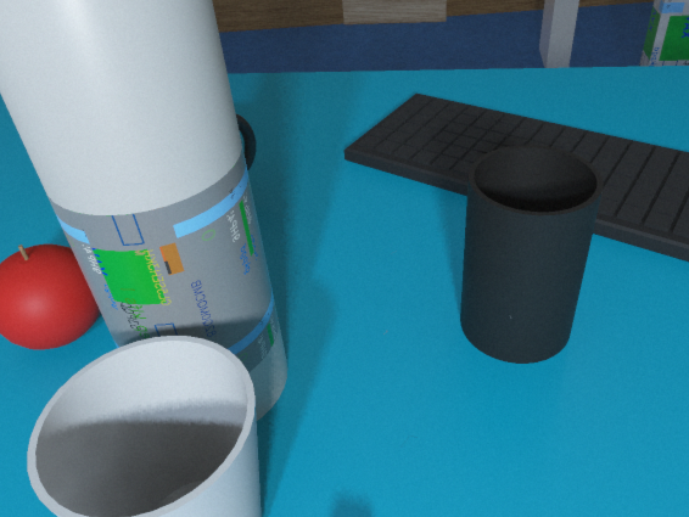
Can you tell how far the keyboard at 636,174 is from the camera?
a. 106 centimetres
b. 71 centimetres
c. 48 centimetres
c
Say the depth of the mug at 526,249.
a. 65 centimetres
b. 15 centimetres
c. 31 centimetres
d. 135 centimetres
c
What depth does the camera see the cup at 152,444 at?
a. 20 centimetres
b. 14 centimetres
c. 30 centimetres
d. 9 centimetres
c
